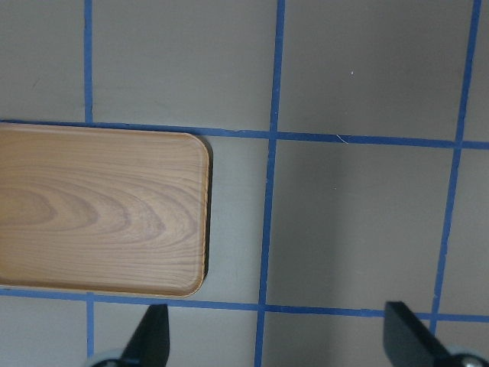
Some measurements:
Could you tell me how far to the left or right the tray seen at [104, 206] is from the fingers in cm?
21.0 to the left
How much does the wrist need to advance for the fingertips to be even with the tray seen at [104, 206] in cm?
32.6
